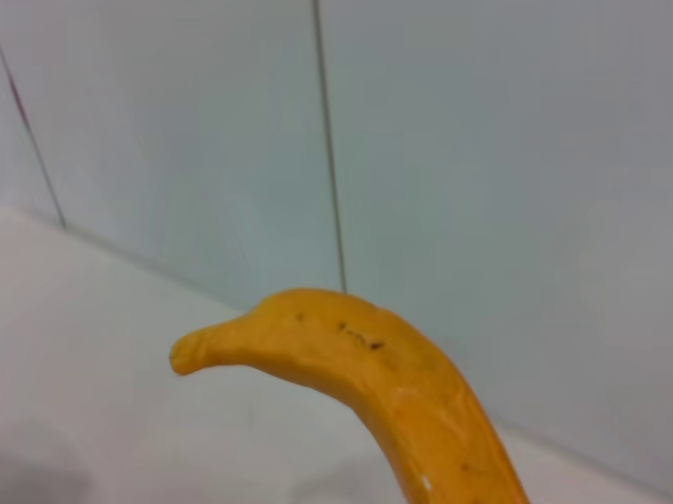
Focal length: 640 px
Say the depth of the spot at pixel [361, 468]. 402 millimeters, roughly.
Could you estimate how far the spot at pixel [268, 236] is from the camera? Estimated at 462 millimeters.
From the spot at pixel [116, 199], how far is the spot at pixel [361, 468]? Looks like 316 millimeters.
